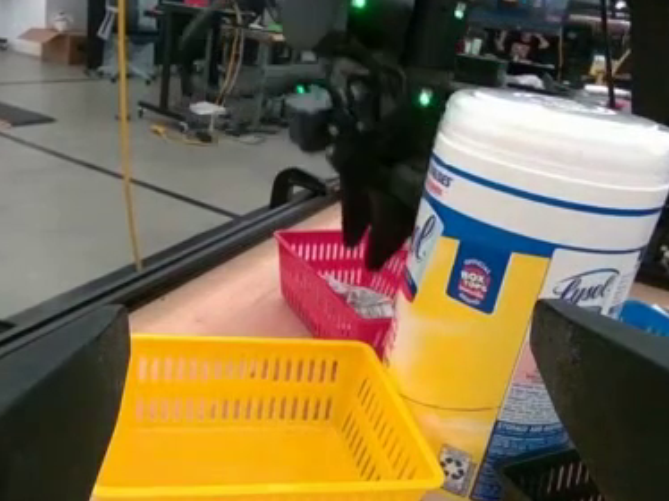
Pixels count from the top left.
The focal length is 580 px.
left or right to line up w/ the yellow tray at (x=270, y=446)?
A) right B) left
B
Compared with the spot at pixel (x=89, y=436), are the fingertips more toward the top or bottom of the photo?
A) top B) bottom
A
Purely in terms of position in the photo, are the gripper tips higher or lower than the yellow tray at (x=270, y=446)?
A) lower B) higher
B
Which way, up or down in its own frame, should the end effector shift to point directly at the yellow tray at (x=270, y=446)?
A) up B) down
B
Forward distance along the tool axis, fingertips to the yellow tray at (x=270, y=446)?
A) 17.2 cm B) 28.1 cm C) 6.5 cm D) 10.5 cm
A
